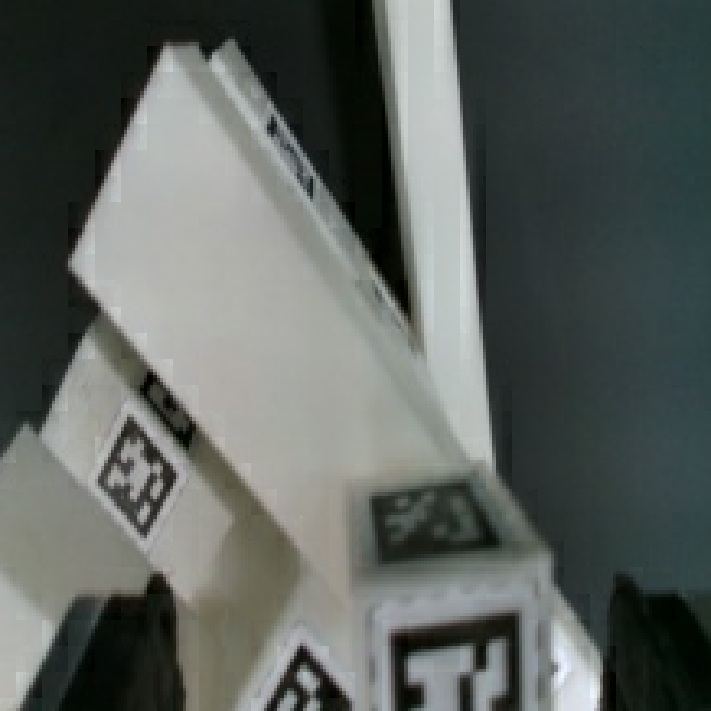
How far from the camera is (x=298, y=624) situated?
112 mm

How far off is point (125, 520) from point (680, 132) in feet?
0.745

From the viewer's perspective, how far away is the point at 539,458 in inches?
8.99

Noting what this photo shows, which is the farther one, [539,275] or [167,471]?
[539,275]

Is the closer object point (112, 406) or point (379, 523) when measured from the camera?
point (379, 523)

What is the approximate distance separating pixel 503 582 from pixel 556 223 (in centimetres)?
15.7

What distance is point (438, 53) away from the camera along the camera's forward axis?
0.167 metres

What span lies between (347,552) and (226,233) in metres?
0.044

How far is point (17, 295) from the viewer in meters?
0.196

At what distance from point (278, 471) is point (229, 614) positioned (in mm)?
57

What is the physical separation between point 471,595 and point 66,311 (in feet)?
0.593

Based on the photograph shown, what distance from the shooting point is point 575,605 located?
0.244 meters

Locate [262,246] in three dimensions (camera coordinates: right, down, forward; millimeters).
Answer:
(-17, -11, 96)

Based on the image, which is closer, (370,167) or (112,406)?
(112,406)

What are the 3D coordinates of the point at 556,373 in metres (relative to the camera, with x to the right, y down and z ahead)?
(0.087, 0.004, 0.222)

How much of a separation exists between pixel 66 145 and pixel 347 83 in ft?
0.337

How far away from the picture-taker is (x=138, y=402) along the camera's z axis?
0.166 meters

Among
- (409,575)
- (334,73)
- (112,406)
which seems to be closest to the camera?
(409,575)

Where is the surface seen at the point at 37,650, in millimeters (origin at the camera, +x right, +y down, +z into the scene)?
(-67, 35, 109)

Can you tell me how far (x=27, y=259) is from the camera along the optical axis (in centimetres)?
19.4

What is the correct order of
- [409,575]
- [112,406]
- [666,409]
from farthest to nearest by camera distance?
[666,409] > [112,406] > [409,575]

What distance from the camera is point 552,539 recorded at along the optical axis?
0.775ft

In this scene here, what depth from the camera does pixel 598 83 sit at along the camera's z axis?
0.202 meters
